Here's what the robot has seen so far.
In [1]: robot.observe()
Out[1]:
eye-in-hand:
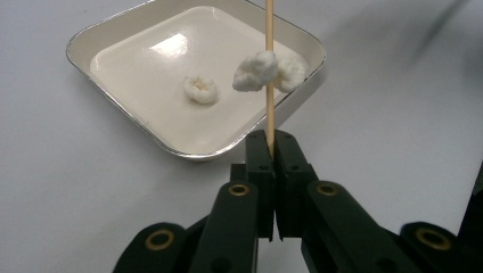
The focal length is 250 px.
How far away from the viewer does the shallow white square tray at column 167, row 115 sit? Approximately 16.6 cm.
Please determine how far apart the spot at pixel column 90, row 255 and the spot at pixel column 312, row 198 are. Approximately 11.4 cm.
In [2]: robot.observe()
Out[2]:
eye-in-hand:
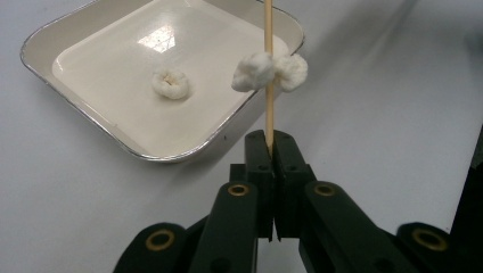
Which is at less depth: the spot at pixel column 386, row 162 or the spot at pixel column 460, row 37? The spot at pixel column 386, row 162.
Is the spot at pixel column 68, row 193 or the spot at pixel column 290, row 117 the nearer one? The spot at pixel column 68, row 193.
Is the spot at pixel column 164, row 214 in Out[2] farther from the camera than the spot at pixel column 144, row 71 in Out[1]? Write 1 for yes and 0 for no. 0
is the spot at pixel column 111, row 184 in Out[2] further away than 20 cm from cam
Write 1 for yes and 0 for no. 0
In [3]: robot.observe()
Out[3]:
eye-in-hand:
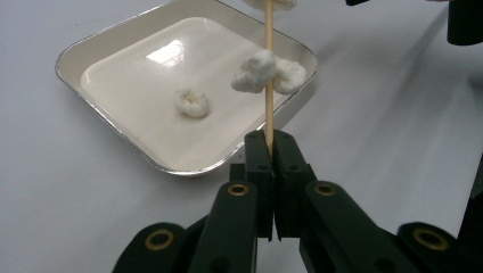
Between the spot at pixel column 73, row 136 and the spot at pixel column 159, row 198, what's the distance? Approximately 7.4 cm.
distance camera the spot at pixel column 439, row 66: Approximately 22.9 cm.
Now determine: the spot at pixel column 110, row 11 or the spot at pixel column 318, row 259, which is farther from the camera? The spot at pixel column 110, row 11.
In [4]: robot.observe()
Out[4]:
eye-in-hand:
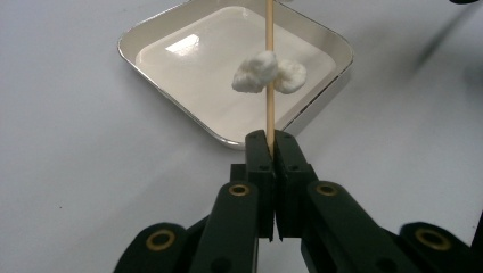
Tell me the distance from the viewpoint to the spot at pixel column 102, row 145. Approximately 15.9 cm.
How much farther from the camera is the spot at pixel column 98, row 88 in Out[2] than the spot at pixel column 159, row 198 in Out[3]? 2.5 cm.
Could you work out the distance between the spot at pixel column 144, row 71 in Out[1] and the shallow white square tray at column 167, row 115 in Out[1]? Approximately 4.9 cm.
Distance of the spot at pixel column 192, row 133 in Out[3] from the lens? Approximately 16.4 cm.
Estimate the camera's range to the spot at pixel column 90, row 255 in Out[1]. Approximately 11.8 cm.
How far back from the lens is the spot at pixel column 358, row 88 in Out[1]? Approximately 19.8 cm.
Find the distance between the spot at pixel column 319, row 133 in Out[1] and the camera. Approximately 17.0 cm.
